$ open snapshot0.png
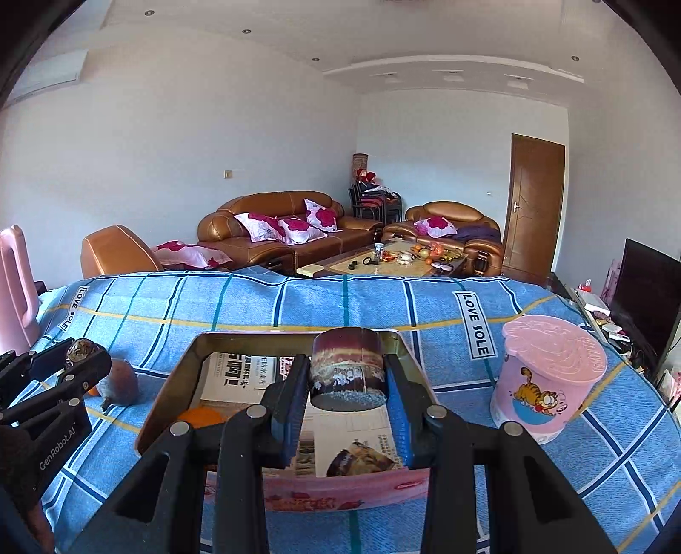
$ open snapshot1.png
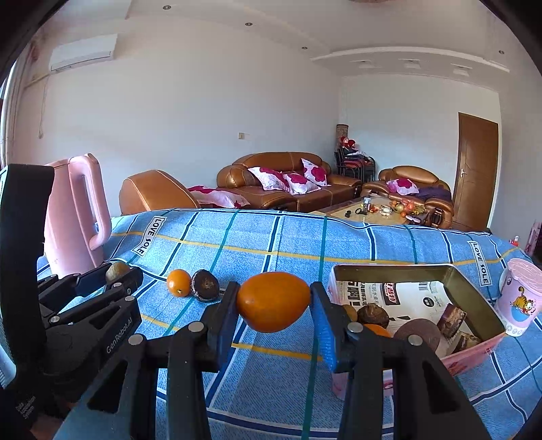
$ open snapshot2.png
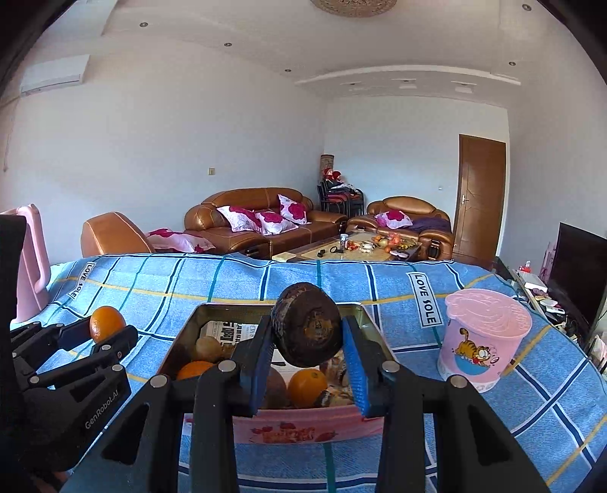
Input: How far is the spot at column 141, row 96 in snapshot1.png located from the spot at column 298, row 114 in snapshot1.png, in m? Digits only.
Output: 2.48
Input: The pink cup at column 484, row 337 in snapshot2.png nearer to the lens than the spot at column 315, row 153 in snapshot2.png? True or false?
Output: true
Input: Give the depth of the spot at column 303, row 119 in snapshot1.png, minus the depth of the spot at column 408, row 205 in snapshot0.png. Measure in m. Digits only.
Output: -0.78
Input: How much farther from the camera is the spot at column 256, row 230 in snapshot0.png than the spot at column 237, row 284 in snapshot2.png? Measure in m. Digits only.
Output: 1.78
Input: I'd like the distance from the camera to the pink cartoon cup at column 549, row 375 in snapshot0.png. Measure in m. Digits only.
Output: 0.13
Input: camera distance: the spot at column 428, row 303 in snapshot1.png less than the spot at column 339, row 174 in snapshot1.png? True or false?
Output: true
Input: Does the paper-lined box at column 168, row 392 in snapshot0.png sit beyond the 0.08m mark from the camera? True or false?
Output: true
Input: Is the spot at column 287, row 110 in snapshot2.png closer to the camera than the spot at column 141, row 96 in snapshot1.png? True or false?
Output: false
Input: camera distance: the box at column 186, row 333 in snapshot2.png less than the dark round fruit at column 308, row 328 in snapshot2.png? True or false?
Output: false
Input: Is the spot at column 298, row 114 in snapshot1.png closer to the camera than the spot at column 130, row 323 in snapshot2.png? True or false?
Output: false
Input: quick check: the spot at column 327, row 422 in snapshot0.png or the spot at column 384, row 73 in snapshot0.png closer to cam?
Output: spot at column 327, row 422 in snapshot0.png
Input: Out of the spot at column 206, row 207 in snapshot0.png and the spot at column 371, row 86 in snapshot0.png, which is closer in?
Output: spot at column 206, row 207 in snapshot0.png
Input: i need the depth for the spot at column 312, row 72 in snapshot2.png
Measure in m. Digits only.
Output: 2.85
